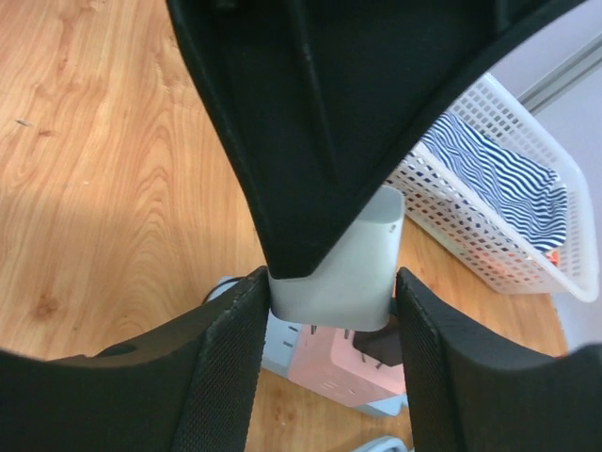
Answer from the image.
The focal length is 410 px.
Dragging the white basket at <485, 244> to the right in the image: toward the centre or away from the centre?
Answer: Away from the centre
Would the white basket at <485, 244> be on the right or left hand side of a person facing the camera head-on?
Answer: Left
